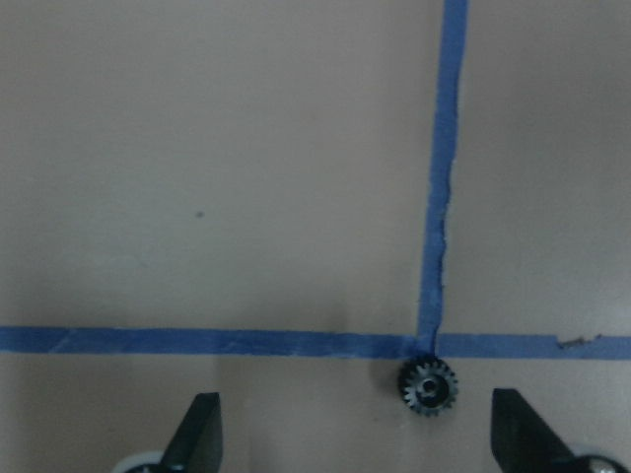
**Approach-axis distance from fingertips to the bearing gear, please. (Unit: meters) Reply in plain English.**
0.019 metres.

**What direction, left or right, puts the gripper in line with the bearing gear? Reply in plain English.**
That's right.

